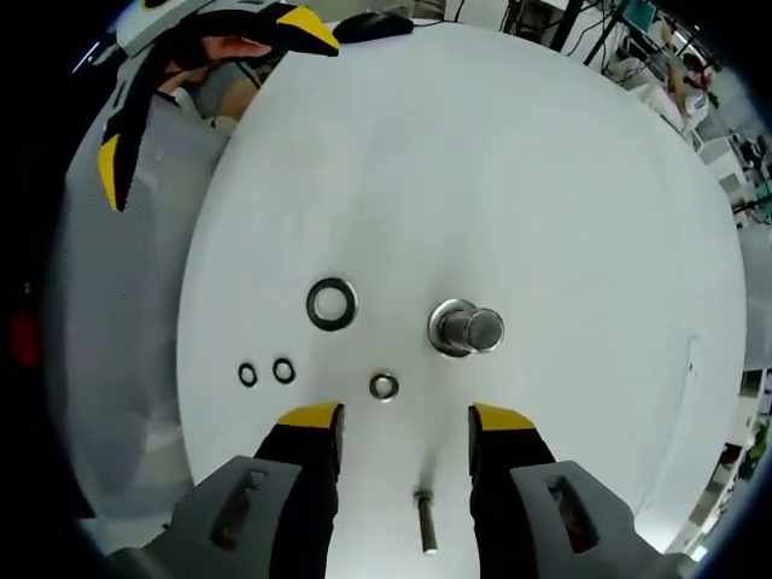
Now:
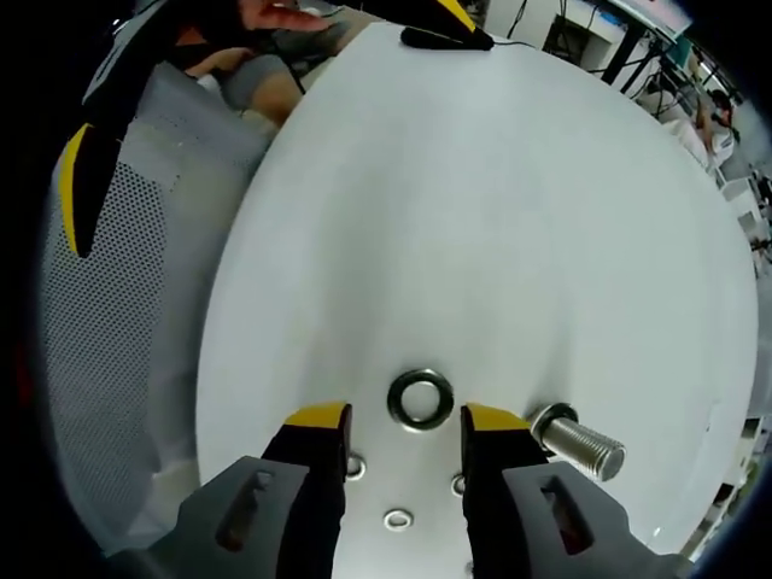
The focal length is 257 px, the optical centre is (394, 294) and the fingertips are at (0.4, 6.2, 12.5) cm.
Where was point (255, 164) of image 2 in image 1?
[219, 156]
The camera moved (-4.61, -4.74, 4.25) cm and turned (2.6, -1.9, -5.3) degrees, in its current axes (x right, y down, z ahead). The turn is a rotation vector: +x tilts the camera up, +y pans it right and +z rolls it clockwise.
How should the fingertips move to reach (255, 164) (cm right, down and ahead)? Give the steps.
Same point in image 1: (219, 156)
Lens distortion: too large to triangulate
Depth ≈ 16.3 cm
Right of the camera ≈ -11.1 cm
Down from the camera ≈ -10.3 cm
Offset = (right, down, depth) − fingertips = (-11.1, -10.3, 16.3) − (0.4, 6.2, 12.5) = (-11.5, -16.5, 3.8) cm
Between the fingers? no
